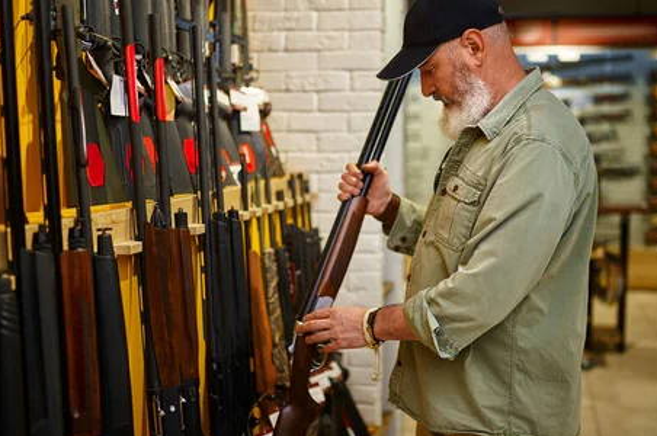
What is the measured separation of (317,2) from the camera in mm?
3265

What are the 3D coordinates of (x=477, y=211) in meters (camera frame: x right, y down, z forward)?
(0.34, -0.02, 1.84)

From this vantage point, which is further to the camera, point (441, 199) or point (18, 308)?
point (441, 199)

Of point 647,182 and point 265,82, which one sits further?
point 647,182

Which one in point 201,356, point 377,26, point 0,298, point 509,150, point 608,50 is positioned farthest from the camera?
point 608,50

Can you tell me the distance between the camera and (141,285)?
73.7 inches

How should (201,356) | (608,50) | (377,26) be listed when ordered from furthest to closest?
1. (608,50)
2. (377,26)
3. (201,356)

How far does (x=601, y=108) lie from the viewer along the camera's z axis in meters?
8.41

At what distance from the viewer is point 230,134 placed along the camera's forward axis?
270 cm

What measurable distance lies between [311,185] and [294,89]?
402 mm

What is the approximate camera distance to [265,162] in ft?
9.45

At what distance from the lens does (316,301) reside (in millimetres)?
2083

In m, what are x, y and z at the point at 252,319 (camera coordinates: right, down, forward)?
(-0.23, 0.30, 2.43)

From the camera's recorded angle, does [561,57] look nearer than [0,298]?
No

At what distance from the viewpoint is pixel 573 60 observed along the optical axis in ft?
26.8

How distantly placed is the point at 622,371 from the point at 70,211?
15.6 ft

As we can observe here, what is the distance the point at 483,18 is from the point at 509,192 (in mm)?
430

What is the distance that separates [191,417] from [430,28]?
1.07 meters

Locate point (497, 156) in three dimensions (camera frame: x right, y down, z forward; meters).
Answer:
(0.38, -0.14, 1.81)

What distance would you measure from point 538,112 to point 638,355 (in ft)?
15.6

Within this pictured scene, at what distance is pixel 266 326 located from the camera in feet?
8.14

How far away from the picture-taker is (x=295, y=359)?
2.02 m

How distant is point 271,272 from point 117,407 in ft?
3.27
